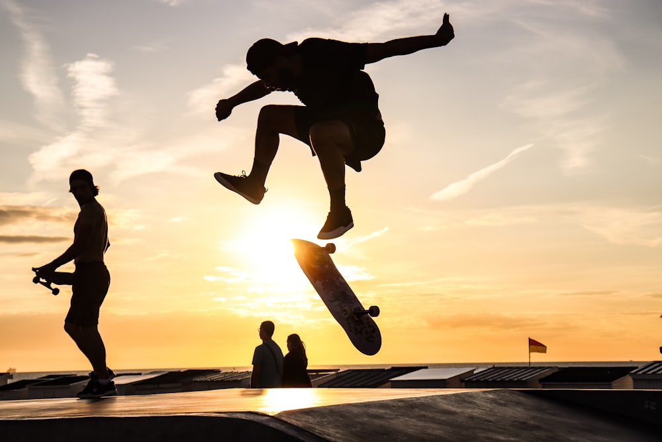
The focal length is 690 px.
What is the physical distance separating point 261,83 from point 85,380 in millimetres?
30039

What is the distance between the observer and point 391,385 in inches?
1029

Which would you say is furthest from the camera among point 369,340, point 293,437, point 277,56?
point 369,340

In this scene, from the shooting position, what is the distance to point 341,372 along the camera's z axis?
3061 cm

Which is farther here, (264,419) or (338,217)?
(338,217)

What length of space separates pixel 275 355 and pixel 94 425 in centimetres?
582

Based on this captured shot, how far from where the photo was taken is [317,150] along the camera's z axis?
6293 mm

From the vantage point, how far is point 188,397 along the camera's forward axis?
5578mm

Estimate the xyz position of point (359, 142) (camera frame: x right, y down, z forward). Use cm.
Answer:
(26, -74, 646)

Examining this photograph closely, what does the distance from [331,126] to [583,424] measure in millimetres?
3217

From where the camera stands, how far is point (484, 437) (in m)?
3.70

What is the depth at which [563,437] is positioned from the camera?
4141mm

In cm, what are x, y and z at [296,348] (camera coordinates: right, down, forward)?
(-48, 180, 973)

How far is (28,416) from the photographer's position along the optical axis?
3834mm

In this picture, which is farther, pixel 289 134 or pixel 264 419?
pixel 289 134

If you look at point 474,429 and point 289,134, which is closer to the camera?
point 474,429

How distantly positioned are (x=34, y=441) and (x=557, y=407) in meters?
3.79

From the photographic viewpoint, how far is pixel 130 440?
10.7 feet

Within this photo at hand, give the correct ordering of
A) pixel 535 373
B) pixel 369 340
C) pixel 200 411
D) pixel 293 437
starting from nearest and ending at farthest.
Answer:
pixel 293 437
pixel 200 411
pixel 369 340
pixel 535 373

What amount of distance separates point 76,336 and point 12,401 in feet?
3.55

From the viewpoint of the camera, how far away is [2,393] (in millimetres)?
31766

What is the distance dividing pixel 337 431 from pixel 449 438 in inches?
26.8

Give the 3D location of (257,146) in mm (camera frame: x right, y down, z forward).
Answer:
(-752, -769, 7062)
